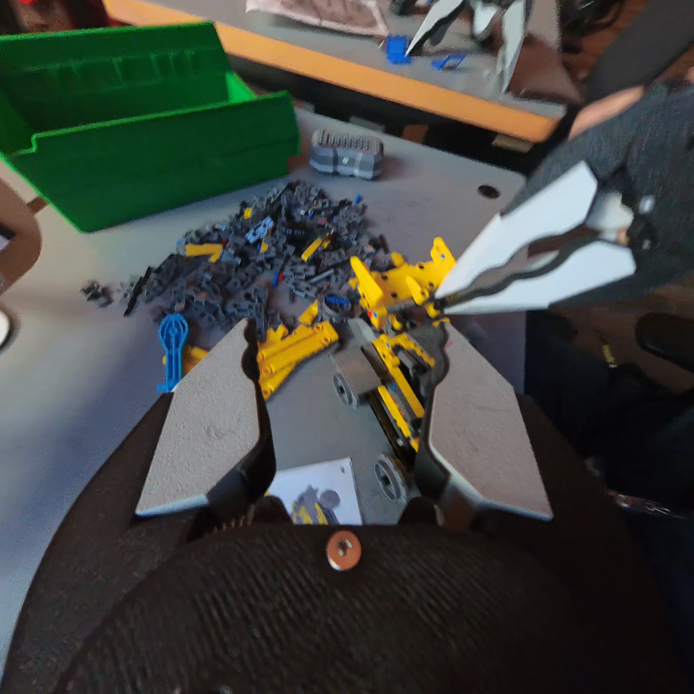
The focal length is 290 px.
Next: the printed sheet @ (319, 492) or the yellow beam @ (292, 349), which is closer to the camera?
the printed sheet
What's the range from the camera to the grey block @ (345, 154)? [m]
about 0.402 metres
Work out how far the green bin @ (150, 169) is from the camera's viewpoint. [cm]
about 31.4 centimetres
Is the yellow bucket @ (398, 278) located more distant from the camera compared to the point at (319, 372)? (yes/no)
no
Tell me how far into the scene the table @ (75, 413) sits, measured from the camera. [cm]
about 24.5 centimetres
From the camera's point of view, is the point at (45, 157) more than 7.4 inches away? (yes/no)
yes
